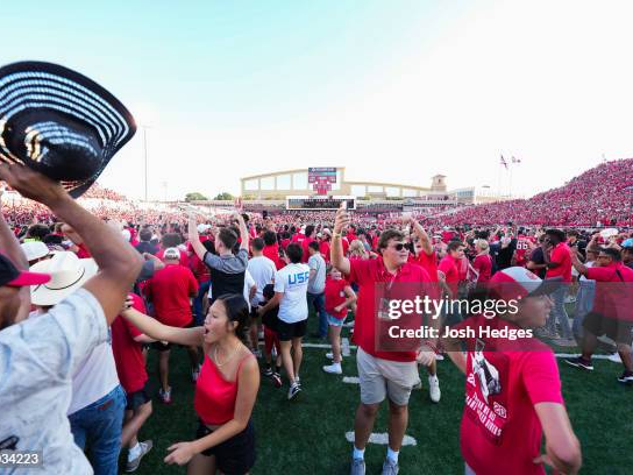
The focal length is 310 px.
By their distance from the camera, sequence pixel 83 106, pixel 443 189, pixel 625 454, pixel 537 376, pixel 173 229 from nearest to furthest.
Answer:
pixel 83 106
pixel 537 376
pixel 625 454
pixel 173 229
pixel 443 189

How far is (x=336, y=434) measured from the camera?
3506 millimetres

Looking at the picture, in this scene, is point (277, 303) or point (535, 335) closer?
point (535, 335)

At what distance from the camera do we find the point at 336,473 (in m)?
3.03

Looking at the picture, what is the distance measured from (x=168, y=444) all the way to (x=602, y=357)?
6985 millimetres

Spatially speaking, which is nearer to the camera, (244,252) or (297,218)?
(244,252)

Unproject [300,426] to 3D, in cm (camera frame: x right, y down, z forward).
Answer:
(-19, 223, 360)

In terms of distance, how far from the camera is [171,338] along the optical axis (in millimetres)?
2159

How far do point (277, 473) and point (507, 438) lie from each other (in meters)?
2.27

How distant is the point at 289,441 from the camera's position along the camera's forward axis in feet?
11.0

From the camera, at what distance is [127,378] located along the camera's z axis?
112 inches

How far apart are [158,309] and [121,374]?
4.18 feet

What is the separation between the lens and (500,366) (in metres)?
1.70

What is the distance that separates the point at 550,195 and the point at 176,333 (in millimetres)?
48931

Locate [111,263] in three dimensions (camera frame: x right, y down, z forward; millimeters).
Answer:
(-673, 86, 990)

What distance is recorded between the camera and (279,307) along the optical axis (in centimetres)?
425

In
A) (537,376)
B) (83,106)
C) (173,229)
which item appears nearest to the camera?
(83,106)

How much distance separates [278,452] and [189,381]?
197 cm

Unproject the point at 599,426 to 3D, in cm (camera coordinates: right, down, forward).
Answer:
(343, 229, 378)

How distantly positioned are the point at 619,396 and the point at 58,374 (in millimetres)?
6355

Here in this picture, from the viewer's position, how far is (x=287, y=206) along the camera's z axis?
5463 cm

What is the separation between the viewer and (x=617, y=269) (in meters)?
4.63
